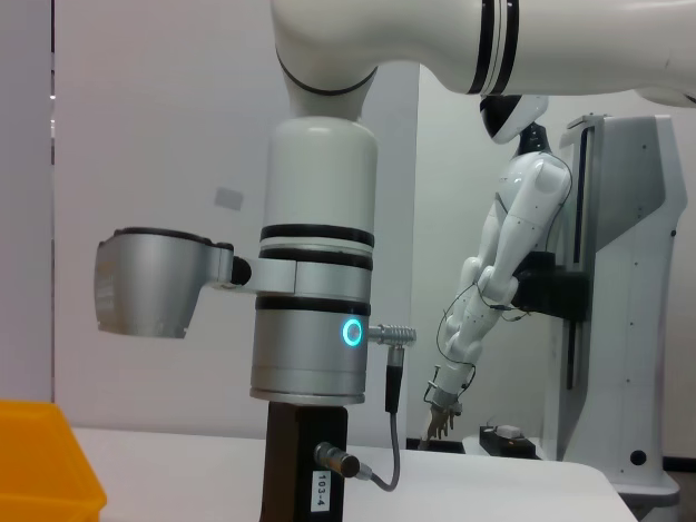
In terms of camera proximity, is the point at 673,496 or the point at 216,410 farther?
the point at 673,496

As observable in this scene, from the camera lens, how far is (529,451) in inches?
80.40

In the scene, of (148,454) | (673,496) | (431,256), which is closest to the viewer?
(148,454)

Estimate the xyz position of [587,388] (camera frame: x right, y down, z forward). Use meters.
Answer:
(0.679, 0.364, 1.949)

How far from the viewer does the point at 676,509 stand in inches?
75.77

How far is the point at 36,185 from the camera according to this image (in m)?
0.744

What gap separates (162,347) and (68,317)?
0.373 feet

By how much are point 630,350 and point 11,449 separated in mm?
1792

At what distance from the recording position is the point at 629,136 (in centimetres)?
185.4

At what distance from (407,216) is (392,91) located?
134 mm

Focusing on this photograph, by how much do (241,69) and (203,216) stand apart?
165 mm

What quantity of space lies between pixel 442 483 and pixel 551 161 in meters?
1.377

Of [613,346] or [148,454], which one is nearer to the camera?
[148,454]

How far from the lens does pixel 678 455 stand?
2.744m

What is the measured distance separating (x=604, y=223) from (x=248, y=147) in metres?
1.393

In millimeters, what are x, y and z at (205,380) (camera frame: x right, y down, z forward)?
(-160, 134, 761)

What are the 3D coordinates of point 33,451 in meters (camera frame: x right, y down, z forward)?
(-0.201, 0.122, 0.436)

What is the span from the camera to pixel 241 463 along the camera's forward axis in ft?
2.187

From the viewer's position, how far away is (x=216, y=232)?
75.2 cm

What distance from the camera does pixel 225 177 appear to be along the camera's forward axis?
2.454 feet

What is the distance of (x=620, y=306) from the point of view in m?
1.903

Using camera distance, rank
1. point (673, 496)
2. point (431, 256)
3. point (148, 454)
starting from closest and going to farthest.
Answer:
point (148, 454) → point (673, 496) → point (431, 256)

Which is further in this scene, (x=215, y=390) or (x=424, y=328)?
(x=424, y=328)
